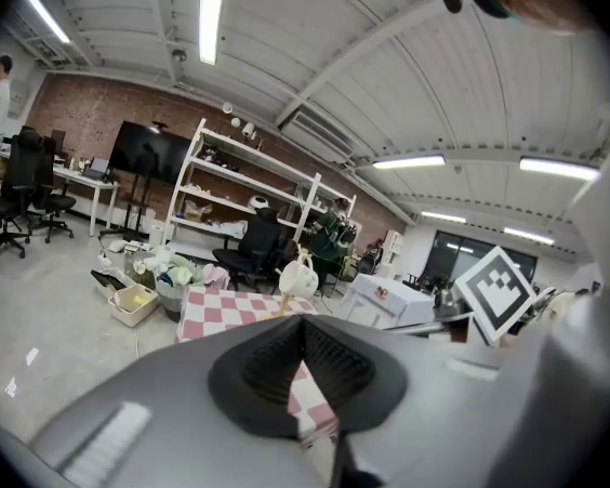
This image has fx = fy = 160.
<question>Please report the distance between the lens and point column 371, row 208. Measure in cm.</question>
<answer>~436 centimeters</answer>
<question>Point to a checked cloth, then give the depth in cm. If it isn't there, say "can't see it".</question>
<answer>column 230, row 312, 58 centimeters</answer>
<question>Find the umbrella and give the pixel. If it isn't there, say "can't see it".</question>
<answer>can't see it</answer>
